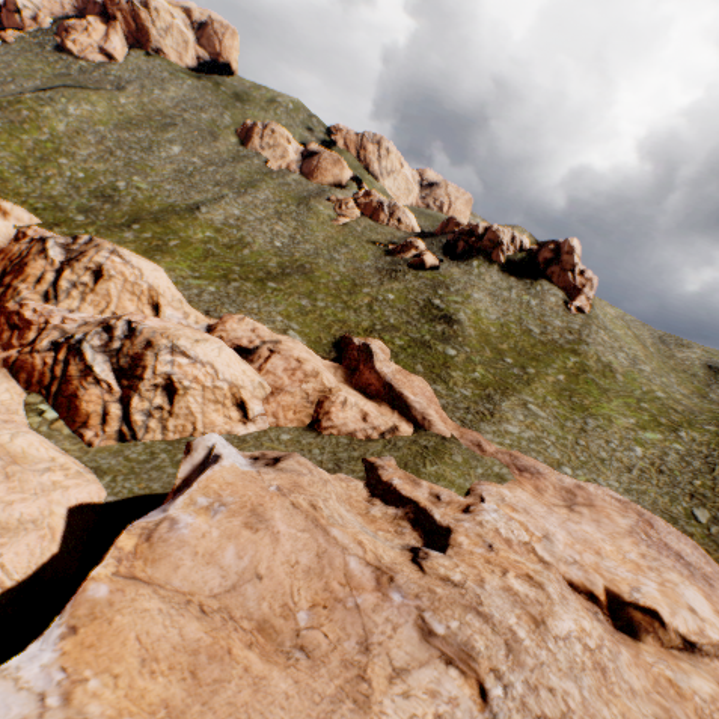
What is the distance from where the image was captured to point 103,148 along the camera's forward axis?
274 feet

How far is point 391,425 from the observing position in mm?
37140

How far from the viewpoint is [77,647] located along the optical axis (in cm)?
1328

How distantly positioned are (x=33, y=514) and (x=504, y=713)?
22969 millimetres

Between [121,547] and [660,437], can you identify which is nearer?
[121,547]

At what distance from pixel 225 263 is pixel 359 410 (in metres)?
35.2

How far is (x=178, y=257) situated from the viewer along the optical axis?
6236cm

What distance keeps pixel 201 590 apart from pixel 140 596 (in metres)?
2.42

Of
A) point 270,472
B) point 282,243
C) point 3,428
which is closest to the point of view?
point 270,472

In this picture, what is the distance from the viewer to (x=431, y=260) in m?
70.6

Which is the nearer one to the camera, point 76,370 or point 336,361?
point 76,370

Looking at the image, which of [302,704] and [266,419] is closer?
[302,704]

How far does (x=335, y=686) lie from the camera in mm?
13912

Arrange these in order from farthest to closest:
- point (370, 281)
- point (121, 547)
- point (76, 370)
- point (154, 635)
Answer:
point (370, 281)
point (76, 370)
point (121, 547)
point (154, 635)

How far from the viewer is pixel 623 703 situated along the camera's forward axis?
52.1 feet

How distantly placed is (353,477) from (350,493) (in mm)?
3339

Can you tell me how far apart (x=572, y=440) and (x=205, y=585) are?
32928 millimetres

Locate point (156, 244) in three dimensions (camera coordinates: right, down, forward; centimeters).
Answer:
(-2477, -1373, 6372)

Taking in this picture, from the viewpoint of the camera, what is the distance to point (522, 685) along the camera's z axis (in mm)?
14663

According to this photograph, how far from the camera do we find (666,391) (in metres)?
55.1

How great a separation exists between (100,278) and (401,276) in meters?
37.1

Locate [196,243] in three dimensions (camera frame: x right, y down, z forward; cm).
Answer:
(-2075, -1464, 6645)

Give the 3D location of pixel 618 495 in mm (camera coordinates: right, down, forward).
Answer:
(18911, 9893, 32810)
